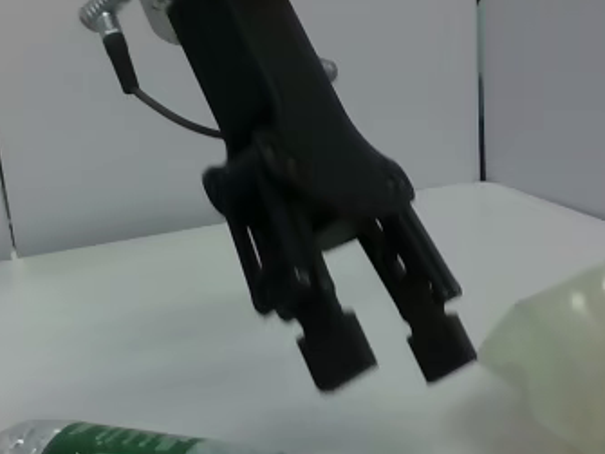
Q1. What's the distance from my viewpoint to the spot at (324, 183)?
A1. 0.375m.

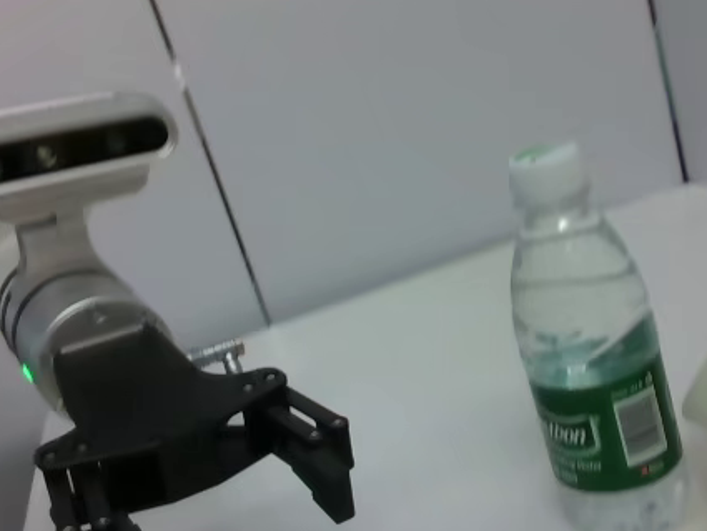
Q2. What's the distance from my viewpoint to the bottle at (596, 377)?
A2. 0.405m.

